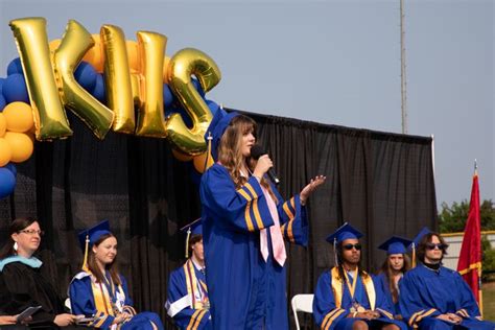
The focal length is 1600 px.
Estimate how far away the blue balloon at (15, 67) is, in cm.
1233.7
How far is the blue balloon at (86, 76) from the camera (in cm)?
1273.8
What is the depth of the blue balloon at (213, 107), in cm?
1441.7
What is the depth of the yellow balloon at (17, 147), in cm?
1194.7
